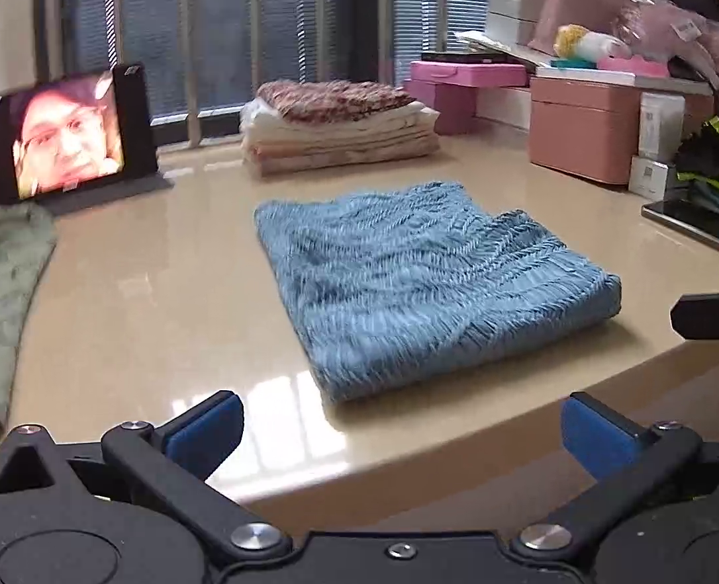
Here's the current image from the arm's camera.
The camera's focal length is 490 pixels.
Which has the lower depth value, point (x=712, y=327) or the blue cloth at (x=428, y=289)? The nearer one is point (x=712, y=327).
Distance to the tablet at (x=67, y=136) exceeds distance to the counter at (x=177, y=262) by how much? by 22.4 centimetres
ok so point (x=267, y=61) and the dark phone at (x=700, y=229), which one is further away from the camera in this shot Point (x=267, y=61) is the more distant one.
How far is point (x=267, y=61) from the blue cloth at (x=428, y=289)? roughly 78.1 centimetres
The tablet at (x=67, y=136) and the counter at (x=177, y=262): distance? About 42.3 centimetres.
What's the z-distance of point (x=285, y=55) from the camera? Estimated at 88.5 centimetres.
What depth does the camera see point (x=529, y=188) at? I'd say 55.7 centimetres.
